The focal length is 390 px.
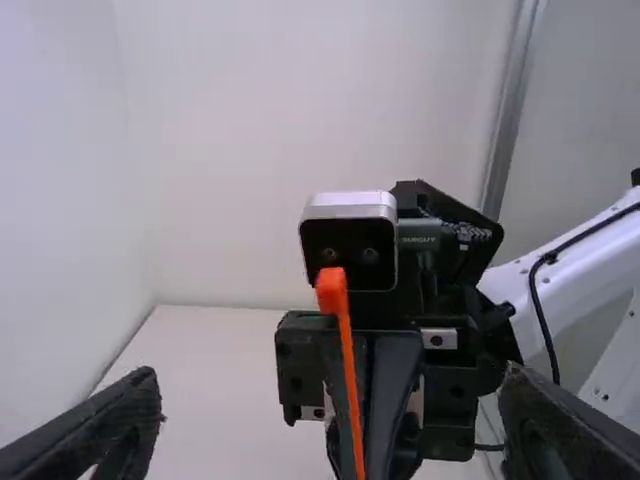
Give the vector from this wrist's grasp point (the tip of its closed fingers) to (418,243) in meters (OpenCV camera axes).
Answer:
(0.041, -0.035, 0.084)

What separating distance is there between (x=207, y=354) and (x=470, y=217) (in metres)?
0.718

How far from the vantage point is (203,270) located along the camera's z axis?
97.0 cm

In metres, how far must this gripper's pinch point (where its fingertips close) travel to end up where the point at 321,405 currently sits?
0.127

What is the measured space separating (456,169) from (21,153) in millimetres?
801

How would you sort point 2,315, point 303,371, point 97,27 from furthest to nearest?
point 97,27 > point 2,315 > point 303,371

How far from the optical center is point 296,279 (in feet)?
3.225

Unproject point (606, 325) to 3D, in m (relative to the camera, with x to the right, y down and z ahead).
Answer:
(0.621, 0.182, 0.863)

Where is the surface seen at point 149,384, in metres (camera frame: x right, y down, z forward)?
(-0.041, 0.032, 0.089)

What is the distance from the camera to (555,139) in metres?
0.824

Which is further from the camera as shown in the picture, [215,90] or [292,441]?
[215,90]

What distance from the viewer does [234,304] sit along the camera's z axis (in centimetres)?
100.9

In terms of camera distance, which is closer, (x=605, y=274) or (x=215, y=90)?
(x=605, y=274)

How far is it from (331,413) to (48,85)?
67.4 centimetres

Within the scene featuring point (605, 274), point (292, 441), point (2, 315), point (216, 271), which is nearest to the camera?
point (605, 274)

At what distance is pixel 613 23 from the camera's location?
0.735 m

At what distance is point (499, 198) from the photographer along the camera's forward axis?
2.828 ft

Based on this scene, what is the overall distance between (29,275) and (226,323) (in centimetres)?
44.3

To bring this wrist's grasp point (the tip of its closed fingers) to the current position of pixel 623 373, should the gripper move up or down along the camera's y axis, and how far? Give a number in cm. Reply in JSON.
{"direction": "down", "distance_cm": 9.2}

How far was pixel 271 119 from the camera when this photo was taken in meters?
0.833

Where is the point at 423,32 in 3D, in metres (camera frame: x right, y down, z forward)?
(0.190, -0.423, 0.776)

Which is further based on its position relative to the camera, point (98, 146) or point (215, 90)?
point (215, 90)

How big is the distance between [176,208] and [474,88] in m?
0.710

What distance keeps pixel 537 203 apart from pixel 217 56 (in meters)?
0.760

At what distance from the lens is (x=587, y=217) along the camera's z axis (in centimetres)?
88.9

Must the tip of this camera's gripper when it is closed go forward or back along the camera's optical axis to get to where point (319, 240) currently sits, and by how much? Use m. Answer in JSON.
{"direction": "forward", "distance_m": 0.080}

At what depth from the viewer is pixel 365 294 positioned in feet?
0.666
